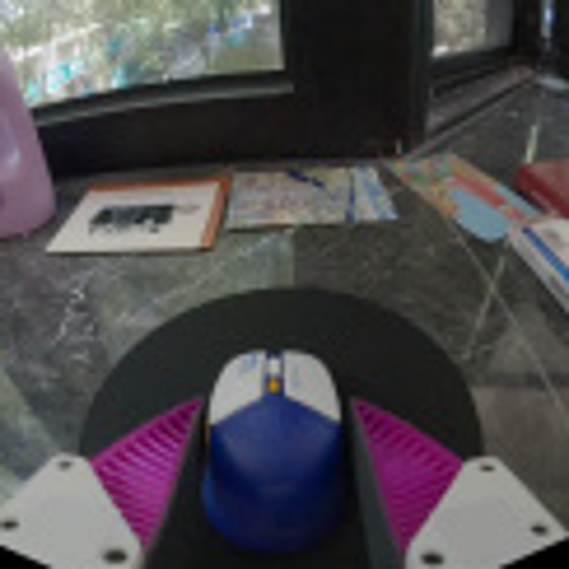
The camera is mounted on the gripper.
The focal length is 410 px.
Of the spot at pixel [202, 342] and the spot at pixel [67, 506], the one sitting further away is the spot at pixel [202, 342].
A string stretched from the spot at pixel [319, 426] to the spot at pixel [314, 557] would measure 0.07 m.
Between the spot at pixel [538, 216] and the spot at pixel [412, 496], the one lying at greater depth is the spot at pixel [538, 216].
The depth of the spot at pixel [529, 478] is 0.17 m.
